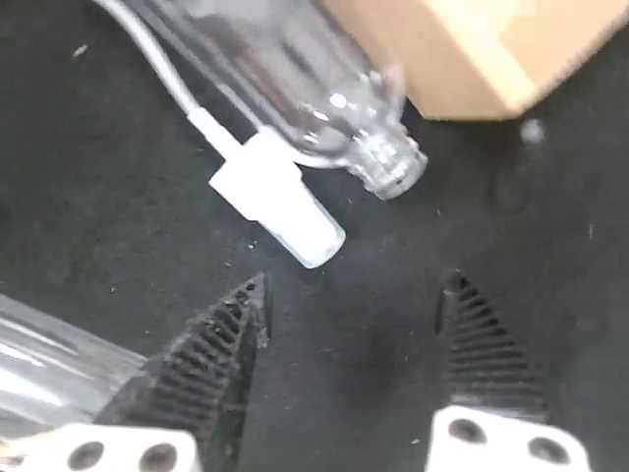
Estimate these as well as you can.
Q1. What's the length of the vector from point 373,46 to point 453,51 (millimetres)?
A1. Approx. 28 mm

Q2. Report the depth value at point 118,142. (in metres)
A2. Approx. 0.136 m

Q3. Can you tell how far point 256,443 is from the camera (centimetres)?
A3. Approx. 16.4 cm

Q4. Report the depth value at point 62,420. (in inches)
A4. Approx. 6.0 in

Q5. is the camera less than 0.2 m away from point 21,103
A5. Yep

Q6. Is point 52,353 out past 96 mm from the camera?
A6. Yep

